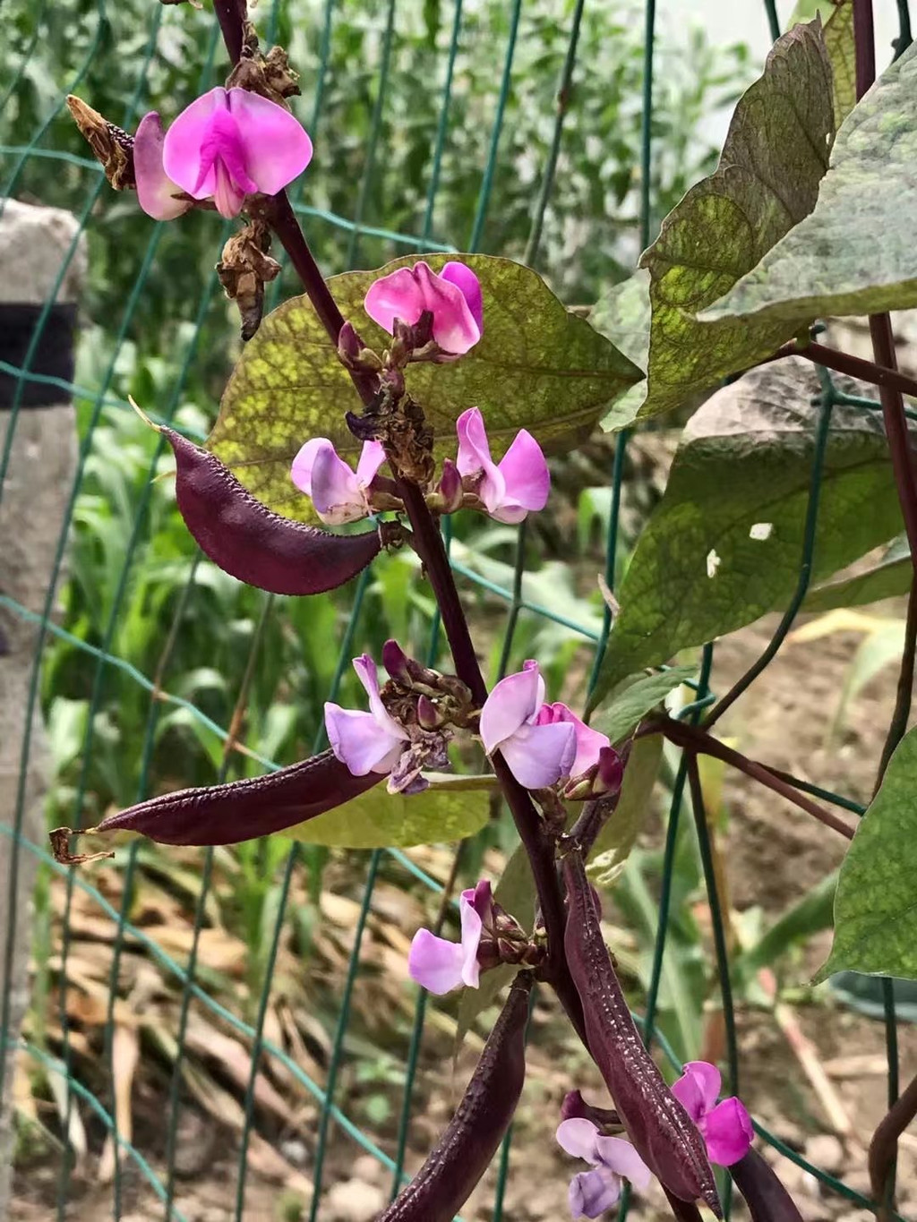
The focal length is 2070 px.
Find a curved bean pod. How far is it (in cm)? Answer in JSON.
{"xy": [244, 804], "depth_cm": 32.3}
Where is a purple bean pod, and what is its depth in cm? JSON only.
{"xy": [629, 1054], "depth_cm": 29.9}
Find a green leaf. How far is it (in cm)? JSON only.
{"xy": [491, 379], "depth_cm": 38.4}
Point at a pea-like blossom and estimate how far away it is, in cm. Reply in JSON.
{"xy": [218, 153], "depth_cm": 30.8}
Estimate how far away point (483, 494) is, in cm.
32.5
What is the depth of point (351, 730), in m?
0.313
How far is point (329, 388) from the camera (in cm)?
38.9
